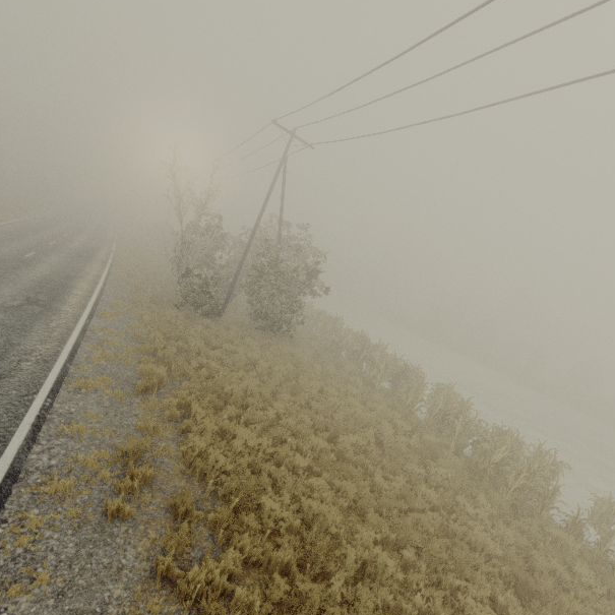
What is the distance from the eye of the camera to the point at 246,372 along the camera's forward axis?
533 inches

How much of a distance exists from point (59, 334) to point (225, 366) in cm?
566

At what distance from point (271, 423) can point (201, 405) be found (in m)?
2.47

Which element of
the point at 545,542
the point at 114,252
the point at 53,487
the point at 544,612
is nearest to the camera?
the point at 53,487

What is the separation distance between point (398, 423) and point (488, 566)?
18.5ft

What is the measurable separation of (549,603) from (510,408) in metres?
21.1

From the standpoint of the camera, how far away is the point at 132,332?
1301cm

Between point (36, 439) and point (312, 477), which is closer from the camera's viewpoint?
point (36, 439)

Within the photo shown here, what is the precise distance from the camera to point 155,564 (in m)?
4.76

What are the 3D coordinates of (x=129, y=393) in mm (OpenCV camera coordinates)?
(-4781, 2332, 8656)

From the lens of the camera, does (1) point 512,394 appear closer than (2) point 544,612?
No

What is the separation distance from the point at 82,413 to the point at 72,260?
16.6 metres

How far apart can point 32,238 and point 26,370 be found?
19.5 meters

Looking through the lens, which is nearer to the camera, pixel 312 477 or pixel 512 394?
pixel 312 477

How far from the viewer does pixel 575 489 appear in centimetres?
1432

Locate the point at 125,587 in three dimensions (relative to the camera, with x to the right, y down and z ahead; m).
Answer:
(-2.51, 3.86, 4.40)

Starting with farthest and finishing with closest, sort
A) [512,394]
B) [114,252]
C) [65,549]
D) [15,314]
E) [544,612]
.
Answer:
[512,394] → [114,252] → [15,314] → [544,612] → [65,549]

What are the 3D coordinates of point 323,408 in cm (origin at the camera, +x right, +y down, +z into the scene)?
(60, 373, 1198)

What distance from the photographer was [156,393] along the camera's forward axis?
933 cm

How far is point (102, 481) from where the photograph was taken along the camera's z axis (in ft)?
19.3
